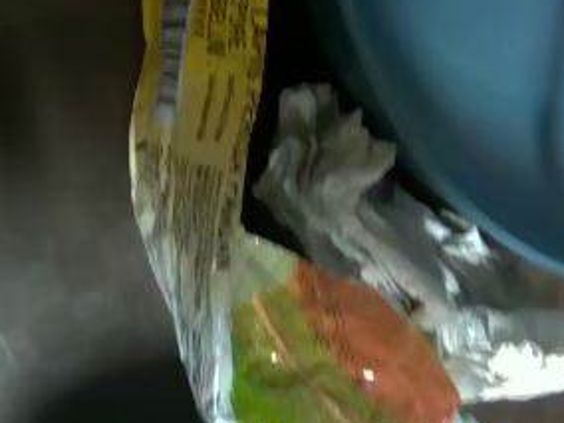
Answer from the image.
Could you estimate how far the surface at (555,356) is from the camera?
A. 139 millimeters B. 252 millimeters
A. 139 millimeters
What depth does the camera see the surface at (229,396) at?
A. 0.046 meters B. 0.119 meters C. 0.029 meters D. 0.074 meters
B. 0.119 meters
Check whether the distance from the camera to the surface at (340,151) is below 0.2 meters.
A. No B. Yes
B. Yes
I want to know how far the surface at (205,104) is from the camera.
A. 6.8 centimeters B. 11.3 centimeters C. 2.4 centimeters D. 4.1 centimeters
B. 11.3 centimeters
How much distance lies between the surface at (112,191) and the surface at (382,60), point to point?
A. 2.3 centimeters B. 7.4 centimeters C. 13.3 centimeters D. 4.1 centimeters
B. 7.4 centimeters
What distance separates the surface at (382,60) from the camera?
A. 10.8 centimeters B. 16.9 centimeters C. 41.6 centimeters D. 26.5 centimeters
B. 16.9 centimeters
